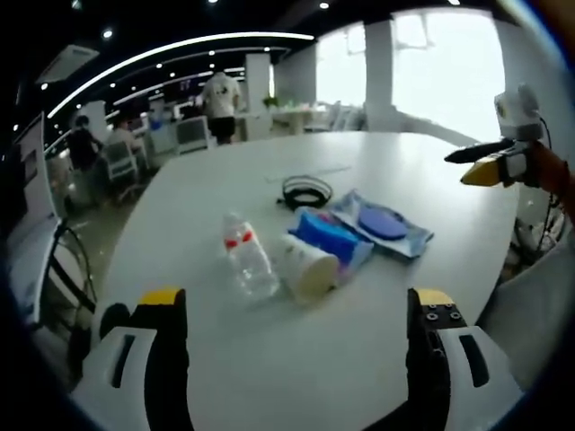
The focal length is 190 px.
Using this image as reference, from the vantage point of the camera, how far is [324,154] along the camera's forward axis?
746 millimetres

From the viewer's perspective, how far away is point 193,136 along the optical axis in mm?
1825

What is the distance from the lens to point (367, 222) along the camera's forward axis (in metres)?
0.346

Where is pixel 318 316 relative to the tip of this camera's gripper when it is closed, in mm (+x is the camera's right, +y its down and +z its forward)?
(32, 81, 86)

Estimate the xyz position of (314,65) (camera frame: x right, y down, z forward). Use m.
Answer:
(0.486, -3.519, 3.636)

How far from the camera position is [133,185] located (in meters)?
2.195

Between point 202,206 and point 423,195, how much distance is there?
1.993 ft

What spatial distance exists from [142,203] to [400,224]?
2.324ft

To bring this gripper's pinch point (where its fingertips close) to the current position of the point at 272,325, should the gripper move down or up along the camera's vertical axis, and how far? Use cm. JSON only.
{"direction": "down", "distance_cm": 8.8}

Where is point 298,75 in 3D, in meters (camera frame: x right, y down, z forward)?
(0.107, -3.771, 4.361)

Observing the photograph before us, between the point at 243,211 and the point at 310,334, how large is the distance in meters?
0.297

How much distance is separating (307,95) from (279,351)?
519.8 centimetres

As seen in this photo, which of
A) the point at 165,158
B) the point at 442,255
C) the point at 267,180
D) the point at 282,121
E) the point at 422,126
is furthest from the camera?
the point at 282,121

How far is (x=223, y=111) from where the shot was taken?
219.1cm

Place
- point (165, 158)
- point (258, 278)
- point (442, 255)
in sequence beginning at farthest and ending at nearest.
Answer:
point (165, 158), point (442, 255), point (258, 278)

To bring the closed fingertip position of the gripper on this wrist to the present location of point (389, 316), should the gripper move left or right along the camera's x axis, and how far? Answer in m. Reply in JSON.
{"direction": "right", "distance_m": 0.125}

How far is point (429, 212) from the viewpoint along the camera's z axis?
391 millimetres

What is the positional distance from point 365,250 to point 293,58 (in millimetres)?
6077

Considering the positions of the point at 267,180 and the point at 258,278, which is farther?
the point at 267,180

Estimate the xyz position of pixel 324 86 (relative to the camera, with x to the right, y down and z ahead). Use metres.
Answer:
(0.677, -2.817, 3.627)

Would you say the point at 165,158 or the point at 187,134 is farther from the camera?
the point at 165,158

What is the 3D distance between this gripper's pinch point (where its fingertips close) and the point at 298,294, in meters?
0.103

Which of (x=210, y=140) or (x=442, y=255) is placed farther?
(x=210, y=140)

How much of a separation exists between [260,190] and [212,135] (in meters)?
2.328

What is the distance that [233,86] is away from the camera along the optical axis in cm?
211.5

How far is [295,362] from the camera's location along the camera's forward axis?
0.160 metres

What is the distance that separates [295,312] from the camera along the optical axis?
21.6cm
